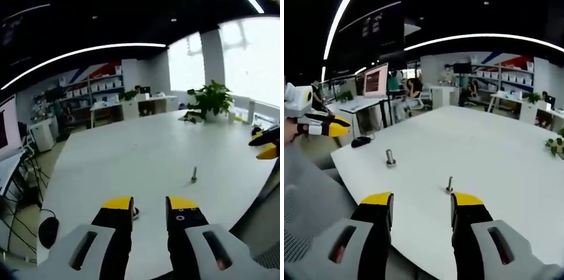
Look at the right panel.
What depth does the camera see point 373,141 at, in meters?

Depth: 0.614 m.

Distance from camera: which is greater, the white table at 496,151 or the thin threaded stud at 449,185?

Looks like the white table.

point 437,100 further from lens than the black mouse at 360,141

yes

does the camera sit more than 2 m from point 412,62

yes

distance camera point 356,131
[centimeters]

It's roughly 189.5 cm from the lens.

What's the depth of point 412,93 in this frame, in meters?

That's 2.424 m.

